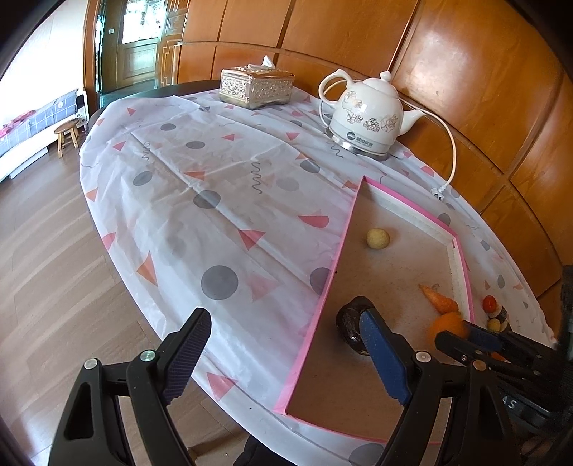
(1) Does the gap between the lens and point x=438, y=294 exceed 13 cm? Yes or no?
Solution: Yes.
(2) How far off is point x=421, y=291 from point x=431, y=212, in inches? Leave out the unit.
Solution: 7.4
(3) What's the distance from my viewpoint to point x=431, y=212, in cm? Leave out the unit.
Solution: 32.7
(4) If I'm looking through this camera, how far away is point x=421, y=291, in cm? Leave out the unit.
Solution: 21.9
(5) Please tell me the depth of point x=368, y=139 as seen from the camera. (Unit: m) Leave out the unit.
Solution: 0.383
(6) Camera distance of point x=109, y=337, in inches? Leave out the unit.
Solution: 20.3
